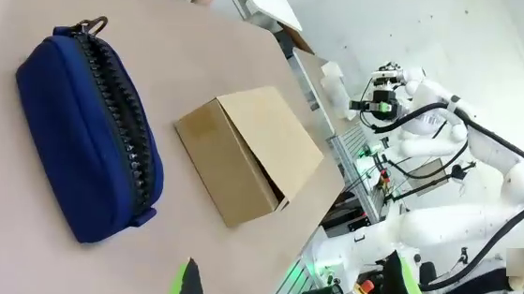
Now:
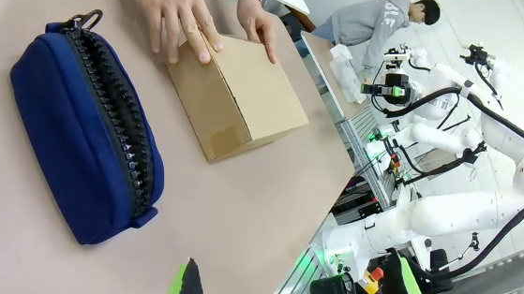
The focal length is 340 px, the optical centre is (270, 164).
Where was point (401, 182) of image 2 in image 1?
[390, 198]
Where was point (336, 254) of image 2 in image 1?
[326, 266]
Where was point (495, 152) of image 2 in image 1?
[483, 165]
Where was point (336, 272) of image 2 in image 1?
[325, 284]
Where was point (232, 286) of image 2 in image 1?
[225, 292]
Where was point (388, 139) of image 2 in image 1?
[378, 155]
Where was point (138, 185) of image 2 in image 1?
[139, 185]
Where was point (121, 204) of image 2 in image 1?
[124, 202]
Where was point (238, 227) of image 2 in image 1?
[231, 235]
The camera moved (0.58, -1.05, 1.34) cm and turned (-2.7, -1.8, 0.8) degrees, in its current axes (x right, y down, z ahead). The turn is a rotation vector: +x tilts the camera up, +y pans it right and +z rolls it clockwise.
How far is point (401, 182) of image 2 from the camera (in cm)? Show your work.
Same point in image 1: (390, 198)
Lens distortion: too large to triangulate
Depth ≈ 242.7 cm
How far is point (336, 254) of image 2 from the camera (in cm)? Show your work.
Same point in image 1: (326, 266)
Lens distortion: small
Without the rotation = (326, 266) rotated by (2.7, 1.8, -0.8) degrees = (338, 248)
Disparity in y = 248 - 254 = -6 px, too small to triangulate
Depth ≈ 98.9 cm
